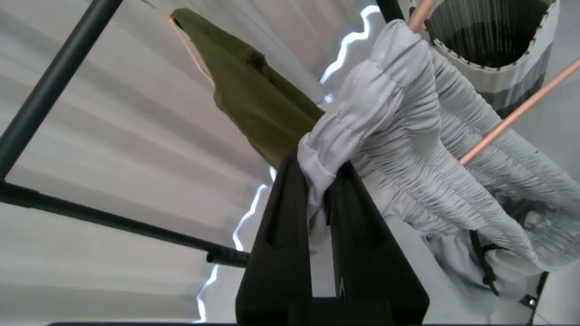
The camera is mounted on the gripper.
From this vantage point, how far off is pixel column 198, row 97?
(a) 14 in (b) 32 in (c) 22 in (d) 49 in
d
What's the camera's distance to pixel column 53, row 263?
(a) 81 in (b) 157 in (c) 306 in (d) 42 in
d
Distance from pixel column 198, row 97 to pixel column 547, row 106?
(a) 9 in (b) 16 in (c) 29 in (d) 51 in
d
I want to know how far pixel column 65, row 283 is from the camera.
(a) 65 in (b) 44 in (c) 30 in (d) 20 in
b
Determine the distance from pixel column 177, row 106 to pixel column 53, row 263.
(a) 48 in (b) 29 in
b
